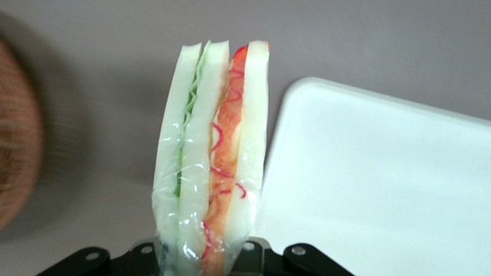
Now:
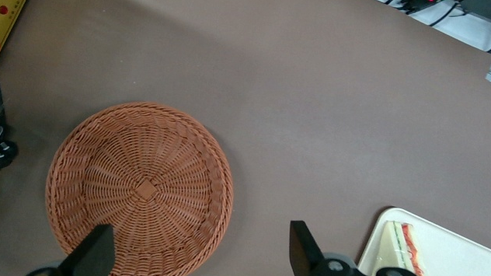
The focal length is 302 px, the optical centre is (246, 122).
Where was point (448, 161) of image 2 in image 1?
out of view
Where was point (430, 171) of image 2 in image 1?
[358, 18]
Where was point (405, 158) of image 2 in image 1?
[314, 5]
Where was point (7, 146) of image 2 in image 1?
out of view
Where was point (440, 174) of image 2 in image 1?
[373, 21]
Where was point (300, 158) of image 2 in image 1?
[149, 35]
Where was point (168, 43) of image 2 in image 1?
out of view
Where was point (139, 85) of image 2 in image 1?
out of view
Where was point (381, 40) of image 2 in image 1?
out of view
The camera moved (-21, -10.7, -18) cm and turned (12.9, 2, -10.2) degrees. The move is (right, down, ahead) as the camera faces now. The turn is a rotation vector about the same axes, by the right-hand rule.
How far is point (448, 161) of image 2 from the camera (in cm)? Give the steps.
Match in image 1: out of view, so can't triangulate
Estimated depth ≈ 55.9 cm
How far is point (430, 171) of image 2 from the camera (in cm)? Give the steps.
Match in image 1: (358, 18)
Lens distortion: small
Without the rotation = (358, 18) rotated by (-12.9, -2, 10.2) degrees = (352, 109)
Shift in x = 352 − 430 = -78 px
Pixels from centre = 352 − 246 = 106 px
Depth = (focal length × move right − pixels from centre × move ahead) / shift = (302 × (-21) − 106 × (-18)) / (-78) = (-6342 − (-1908)) / (-78) = -4434 / (-78) = 56.8 cm
